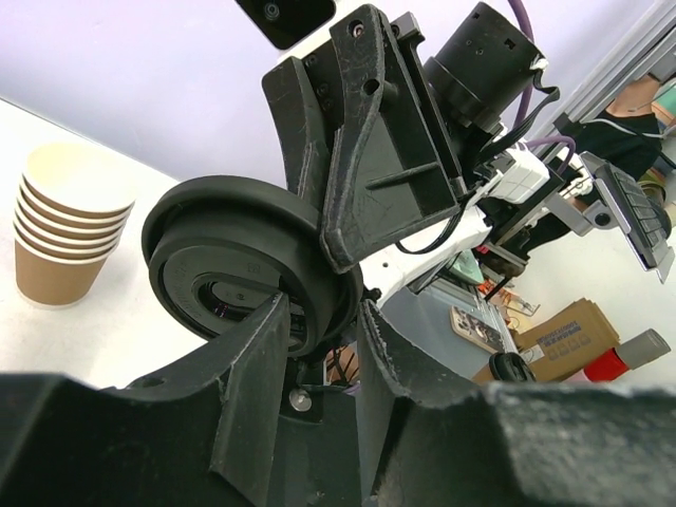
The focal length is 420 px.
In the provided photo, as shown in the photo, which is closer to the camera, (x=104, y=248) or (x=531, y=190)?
(x=104, y=248)

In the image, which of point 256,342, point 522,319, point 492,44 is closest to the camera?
point 256,342

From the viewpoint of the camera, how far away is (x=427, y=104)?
7.73 inches

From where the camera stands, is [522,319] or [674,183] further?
[522,319]

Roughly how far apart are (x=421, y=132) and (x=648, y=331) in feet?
7.640

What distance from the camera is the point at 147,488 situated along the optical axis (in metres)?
0.047

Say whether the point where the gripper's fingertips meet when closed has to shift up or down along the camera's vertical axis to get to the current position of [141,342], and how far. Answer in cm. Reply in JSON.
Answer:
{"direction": "down", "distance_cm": 7.4}

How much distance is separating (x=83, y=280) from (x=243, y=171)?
377 millimetres

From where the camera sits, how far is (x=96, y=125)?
66.6 centimetres

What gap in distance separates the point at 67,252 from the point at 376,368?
362 mm

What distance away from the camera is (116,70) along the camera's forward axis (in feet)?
2.019

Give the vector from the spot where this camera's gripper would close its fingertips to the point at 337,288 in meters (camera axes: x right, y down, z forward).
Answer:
(0.006, -0.006, 0.008)

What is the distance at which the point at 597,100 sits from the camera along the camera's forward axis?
684 mm

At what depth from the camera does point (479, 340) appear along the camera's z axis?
872mm

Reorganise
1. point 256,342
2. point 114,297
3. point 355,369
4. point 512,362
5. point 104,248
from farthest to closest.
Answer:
point 512,362
point 355,369
point 114,297
point 104,248
point 256,342

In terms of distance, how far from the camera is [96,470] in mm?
37

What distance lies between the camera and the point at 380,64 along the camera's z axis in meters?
0.172

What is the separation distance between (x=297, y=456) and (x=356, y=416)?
109 mm

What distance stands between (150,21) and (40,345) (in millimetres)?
456

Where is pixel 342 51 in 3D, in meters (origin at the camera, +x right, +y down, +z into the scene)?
(0.003, -0.092, 0.183)

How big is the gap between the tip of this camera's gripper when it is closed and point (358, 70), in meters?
0.102

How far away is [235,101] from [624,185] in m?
0.592

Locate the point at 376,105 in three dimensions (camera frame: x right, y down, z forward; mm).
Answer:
(17, -62, 168)

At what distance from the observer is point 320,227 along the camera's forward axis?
14.1 cm

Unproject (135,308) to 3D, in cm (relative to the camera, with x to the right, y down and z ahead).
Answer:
(-22.8, 5.8, 47.1)

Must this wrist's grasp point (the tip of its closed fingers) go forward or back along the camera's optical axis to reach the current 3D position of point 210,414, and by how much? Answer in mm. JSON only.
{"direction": "back", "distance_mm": 89}

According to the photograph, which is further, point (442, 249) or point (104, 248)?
point (442, 249)
